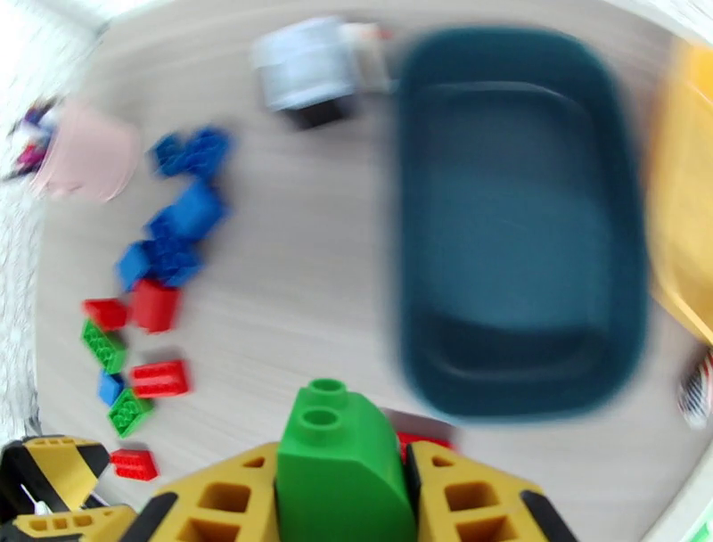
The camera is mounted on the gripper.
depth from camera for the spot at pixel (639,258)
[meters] 0.180 meters
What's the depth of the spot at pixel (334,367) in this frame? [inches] 10.9 inches
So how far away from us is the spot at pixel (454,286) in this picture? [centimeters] 25.2 centimeters
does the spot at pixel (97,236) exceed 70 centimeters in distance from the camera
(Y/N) N
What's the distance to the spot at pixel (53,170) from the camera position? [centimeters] 24.7 centimeters
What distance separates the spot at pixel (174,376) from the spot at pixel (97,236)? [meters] 0.202 meters
